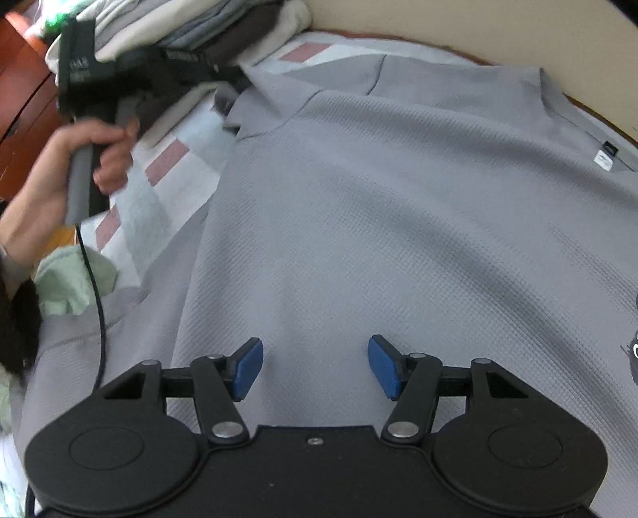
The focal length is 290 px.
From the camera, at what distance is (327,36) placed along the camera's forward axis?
0.352m

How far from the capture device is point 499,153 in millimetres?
170

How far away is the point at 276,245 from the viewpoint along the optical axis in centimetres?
19.0

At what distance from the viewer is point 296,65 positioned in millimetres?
331

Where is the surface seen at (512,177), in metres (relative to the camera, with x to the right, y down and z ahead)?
(0.141, -0.073, 0.169)

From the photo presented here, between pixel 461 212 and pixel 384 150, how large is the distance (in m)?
0.077

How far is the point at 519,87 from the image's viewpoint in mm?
184

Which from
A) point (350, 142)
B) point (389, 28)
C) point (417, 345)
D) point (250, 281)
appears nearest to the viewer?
point (417, 345)

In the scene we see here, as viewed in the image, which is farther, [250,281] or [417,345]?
[250,281]

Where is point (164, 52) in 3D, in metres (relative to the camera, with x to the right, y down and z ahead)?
(-0.106, -0.161, 0.146)

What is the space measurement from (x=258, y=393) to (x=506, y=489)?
132 mm

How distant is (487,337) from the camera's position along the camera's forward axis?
0.415 ft

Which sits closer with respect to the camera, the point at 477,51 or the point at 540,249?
the point at 540,249

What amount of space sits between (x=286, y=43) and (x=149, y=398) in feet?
1.732

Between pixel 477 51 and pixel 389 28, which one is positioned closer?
pixel 477 51

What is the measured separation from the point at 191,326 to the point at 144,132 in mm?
335

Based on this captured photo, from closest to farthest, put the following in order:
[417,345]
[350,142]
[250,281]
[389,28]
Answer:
[417,345]
[250,281]
[350,142]
[389,28]

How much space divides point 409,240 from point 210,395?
5.50 inches

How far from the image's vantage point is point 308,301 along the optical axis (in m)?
0.162

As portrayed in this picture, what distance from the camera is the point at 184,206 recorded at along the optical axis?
27.3 centimetres

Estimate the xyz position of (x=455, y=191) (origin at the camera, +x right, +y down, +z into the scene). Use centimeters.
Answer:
(9.4, -5.9, 17.8)

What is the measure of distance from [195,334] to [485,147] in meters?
0.228

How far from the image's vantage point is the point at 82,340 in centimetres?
20.2
